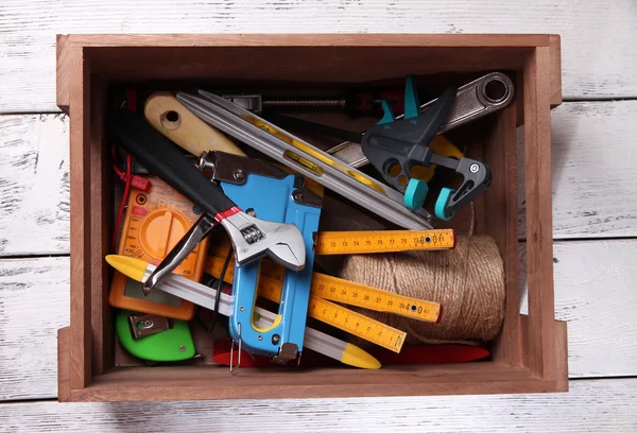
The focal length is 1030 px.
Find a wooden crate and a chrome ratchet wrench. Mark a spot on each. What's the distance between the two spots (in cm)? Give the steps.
Wooden crate: at (321, 65), depth ≈ 84.2 cm
Chrome ratchet wrench: at (459, 115), depth ≈ 85.7 cm
Gap in the image plane ≈ 12.2 cm
Depth gap = 85.7 − 84.2 = 1.5 cm
Total distance = √(gap in the image plane² + depth gap²) = √(12.2² + 1.5²) = 12.3 cm
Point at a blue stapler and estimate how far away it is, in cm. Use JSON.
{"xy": [270, 207], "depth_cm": 84.2}
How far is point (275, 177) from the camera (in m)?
0.846
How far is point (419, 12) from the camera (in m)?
0.914
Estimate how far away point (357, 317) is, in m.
0.833
